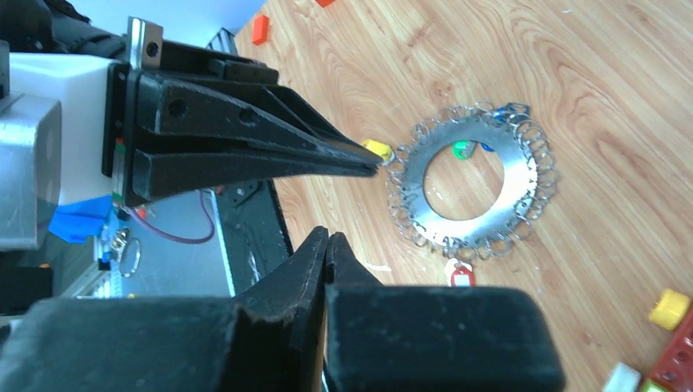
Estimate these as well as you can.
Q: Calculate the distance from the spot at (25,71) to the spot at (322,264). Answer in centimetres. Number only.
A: 11.7
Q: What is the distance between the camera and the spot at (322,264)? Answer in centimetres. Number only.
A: 10.3
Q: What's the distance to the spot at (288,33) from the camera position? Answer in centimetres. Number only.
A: 60.2
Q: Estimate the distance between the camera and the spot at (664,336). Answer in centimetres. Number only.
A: 25.4
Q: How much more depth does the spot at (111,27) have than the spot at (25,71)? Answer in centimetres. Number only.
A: 54.7
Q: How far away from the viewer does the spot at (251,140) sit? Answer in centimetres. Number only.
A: 16.8
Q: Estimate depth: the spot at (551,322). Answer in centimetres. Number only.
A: 29.5
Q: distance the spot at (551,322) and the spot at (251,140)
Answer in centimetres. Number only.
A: 28.9
